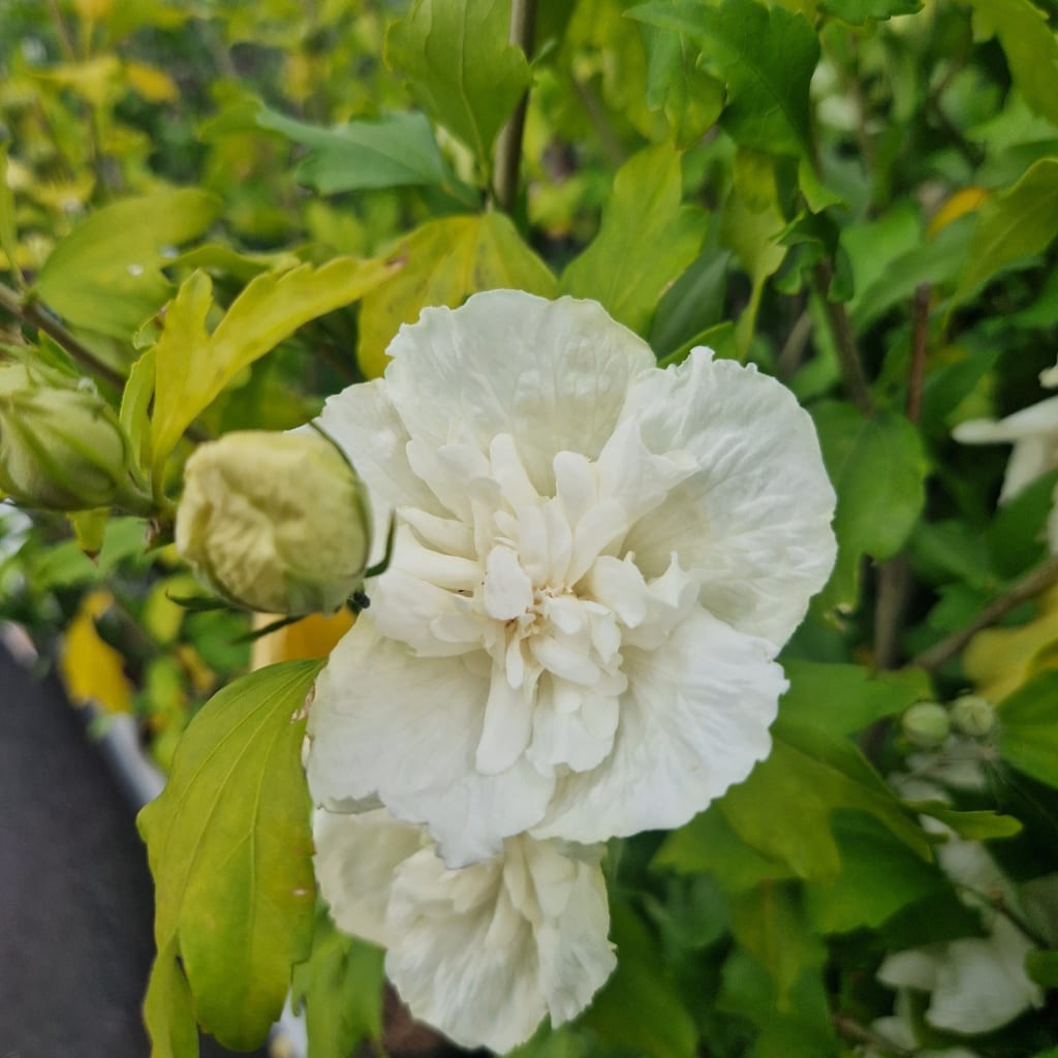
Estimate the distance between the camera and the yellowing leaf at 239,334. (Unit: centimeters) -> 20.5
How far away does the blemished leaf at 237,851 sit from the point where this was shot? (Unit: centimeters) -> 21.2
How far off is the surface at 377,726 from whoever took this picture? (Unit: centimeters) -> 20.3
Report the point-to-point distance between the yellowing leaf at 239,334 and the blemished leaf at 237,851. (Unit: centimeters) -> 8.4
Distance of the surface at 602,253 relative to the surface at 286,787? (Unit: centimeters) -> 11.3
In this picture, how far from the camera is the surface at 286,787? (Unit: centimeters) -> 21.3
